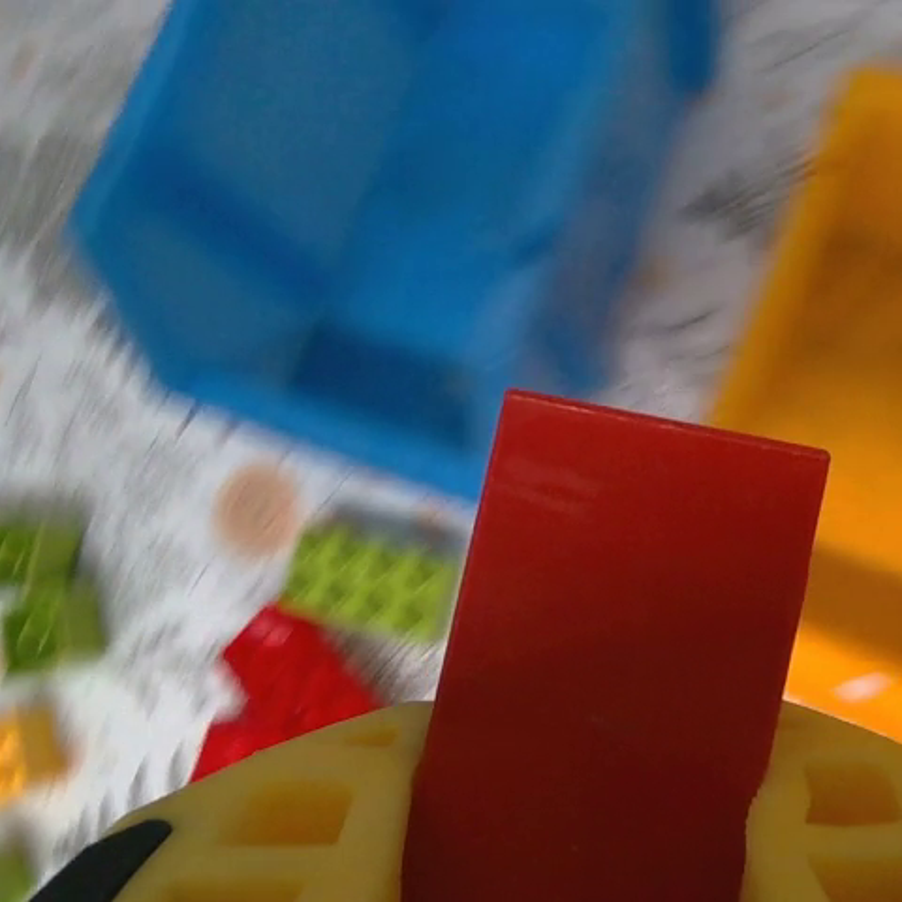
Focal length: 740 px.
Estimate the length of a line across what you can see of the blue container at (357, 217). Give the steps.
Real size ≈ 17.7 cm
Edge pixels: (133, 88), (629, 264)
Apparent size = √((629 - 133)² + (264 - 88)²) = 526 px
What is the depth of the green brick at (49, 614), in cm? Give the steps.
Real size ≈ 3.4 cm
Edge pixels: (44, 582), (57, 664)
Apparent size = √((57 - 44)² + (664 - 582)²) = 83 px
Depth = focal length · real size / apparent size = 740 · 3.4 / 83 = 30.3 cm
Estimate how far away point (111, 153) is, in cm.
22.2
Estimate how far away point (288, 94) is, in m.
0.272
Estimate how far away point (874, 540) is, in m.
0.251
